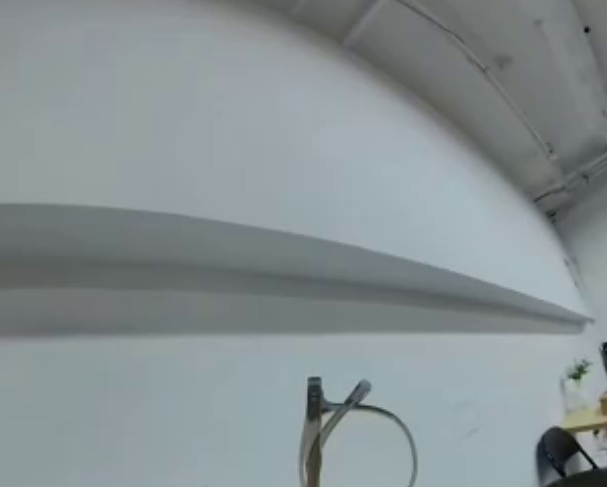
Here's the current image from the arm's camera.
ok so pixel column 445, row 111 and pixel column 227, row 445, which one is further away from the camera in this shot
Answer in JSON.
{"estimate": "pixel column 445, row 111"}
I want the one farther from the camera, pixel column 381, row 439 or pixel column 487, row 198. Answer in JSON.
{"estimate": "pixel column 487, row 198"}
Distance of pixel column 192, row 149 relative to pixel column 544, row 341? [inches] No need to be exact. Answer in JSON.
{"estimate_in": 93}
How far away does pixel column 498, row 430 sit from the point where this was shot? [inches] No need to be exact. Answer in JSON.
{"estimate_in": 36}
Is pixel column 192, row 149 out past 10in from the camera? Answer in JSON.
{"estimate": true}
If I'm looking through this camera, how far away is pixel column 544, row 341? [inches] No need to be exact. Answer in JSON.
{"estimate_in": 69}
